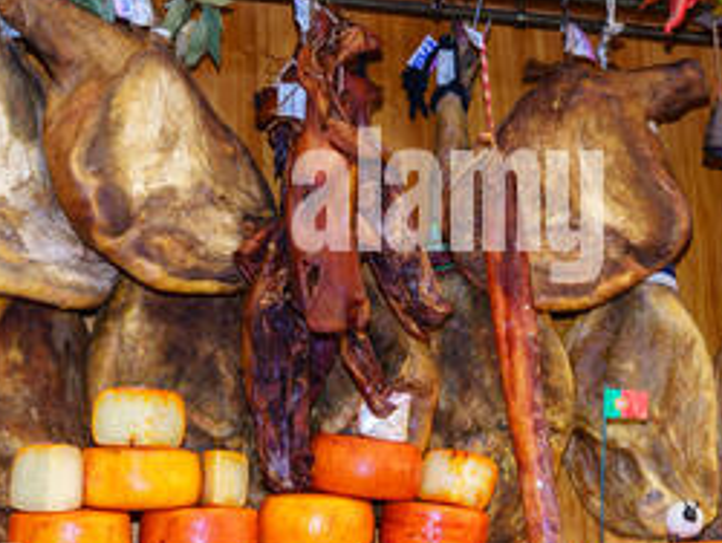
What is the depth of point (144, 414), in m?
2.965
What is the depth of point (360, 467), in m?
3.053
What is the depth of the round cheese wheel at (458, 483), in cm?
316.8
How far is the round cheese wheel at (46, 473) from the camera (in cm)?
285.7
